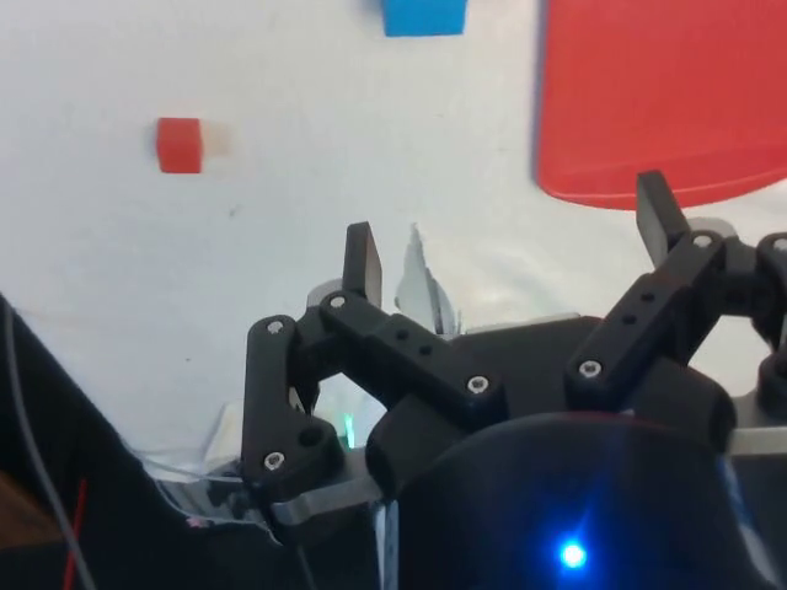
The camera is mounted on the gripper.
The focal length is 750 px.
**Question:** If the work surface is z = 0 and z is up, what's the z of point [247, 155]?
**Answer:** 0.000 m

